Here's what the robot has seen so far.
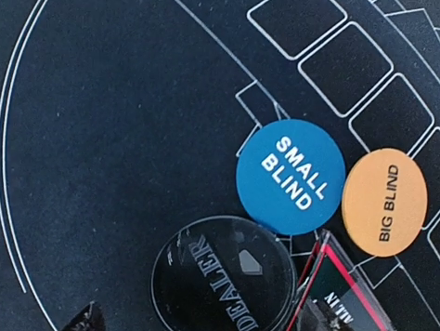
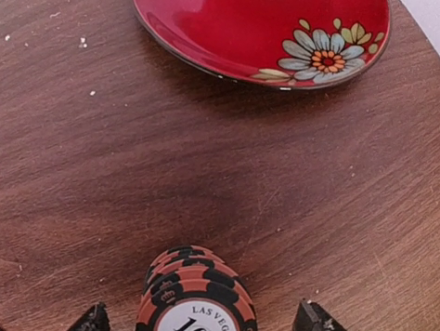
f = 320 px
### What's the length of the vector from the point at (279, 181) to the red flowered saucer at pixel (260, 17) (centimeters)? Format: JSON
{"answer_cm": 9.2}

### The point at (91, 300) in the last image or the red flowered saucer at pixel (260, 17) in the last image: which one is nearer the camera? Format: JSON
{"answer": "point at (91, 300) in the last image"}

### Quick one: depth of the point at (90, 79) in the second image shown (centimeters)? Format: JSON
{"answer_cm": 15.5}

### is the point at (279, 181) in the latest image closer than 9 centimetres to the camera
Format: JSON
{"answer": false}

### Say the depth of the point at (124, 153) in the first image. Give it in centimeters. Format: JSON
{"answer_cm": 13.2}

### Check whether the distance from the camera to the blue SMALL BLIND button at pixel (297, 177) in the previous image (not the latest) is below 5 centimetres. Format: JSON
{"answer": false}

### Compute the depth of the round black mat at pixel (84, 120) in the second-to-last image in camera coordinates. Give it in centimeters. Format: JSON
{"answer_cm": 13.3}

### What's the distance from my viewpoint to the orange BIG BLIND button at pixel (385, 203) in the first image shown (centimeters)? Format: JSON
{"answer_cm": 12.9}

